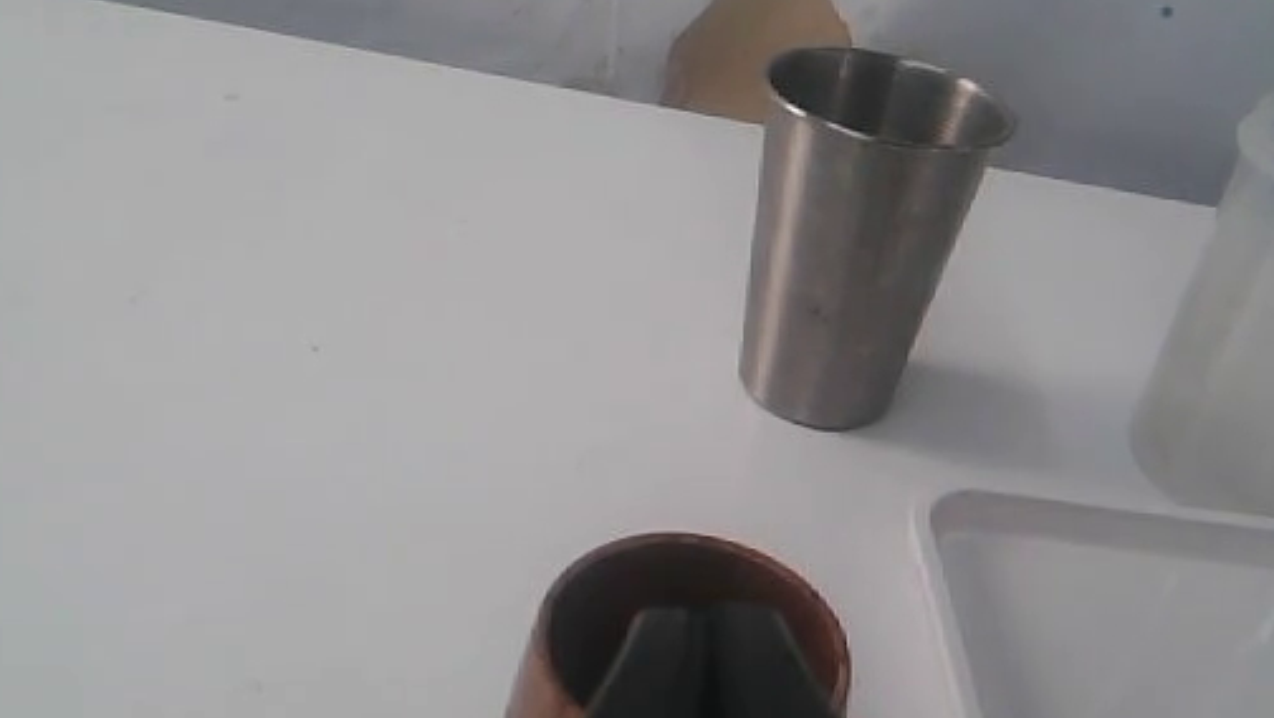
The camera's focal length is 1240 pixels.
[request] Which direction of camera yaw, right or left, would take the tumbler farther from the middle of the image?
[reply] left
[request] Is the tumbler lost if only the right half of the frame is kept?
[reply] no
